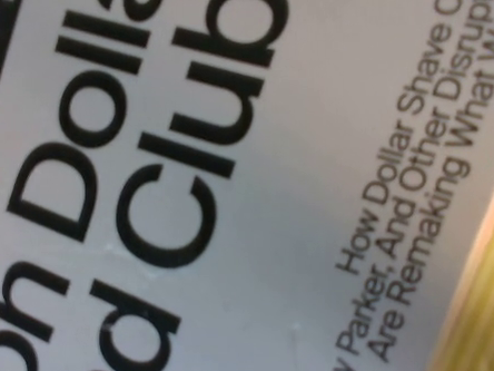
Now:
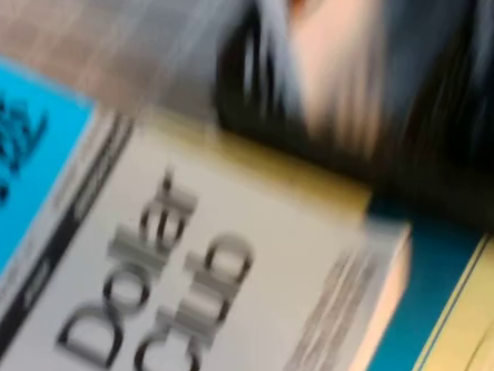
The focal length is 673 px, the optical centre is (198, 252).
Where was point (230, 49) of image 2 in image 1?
out of view
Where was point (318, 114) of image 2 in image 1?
out of view
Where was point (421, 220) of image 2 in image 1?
out of view
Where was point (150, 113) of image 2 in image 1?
out of view
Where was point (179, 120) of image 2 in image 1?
out of view
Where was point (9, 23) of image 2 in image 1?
out of view
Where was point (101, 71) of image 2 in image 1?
out of view
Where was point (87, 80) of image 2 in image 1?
out of view
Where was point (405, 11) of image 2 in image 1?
out of view
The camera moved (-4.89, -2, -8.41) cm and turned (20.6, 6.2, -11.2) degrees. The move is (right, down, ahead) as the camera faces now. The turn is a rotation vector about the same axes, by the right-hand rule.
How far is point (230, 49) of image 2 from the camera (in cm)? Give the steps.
In image 1: out of view, so can't triangulate
Depth ~ 28.2 cm
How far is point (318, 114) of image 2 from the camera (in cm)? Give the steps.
In image 1: out of view, so can't triangulate
Depth ~ 28.9 cm
